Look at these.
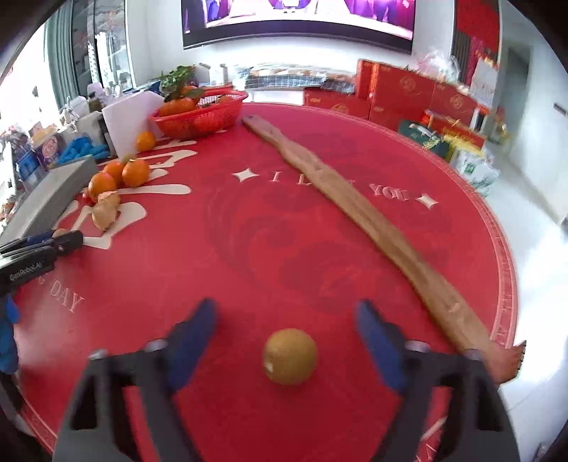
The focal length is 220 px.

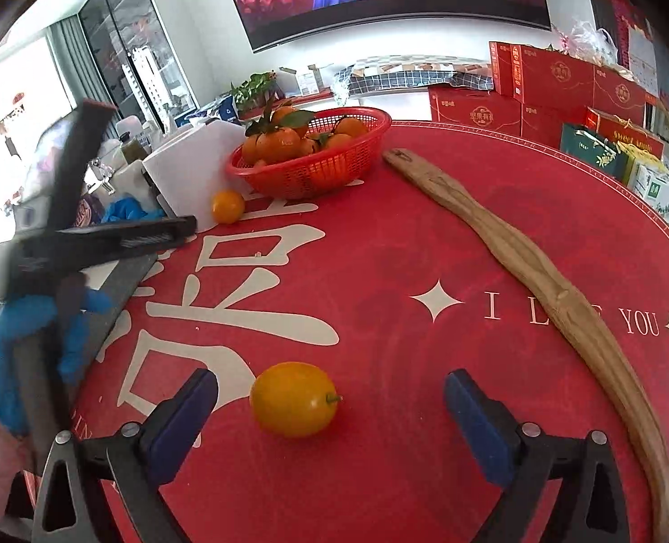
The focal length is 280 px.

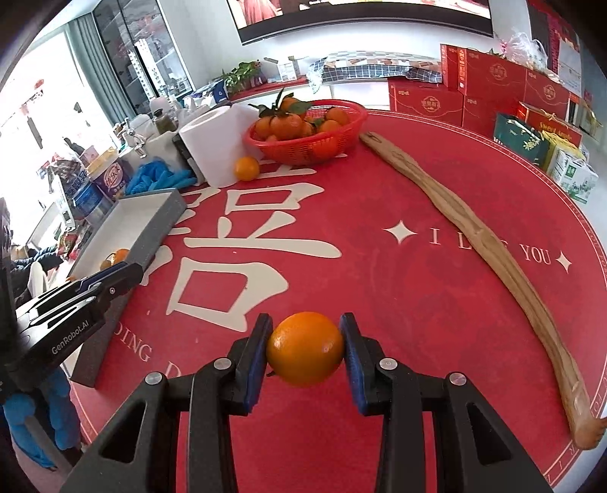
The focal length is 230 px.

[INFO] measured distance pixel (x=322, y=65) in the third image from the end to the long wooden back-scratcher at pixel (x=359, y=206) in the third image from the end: 183.0 cm
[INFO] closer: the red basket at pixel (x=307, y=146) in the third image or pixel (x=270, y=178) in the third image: the red basket at pixel (x=307, y=146) in the third image
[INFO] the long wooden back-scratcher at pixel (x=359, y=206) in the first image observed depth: 17.3 cm
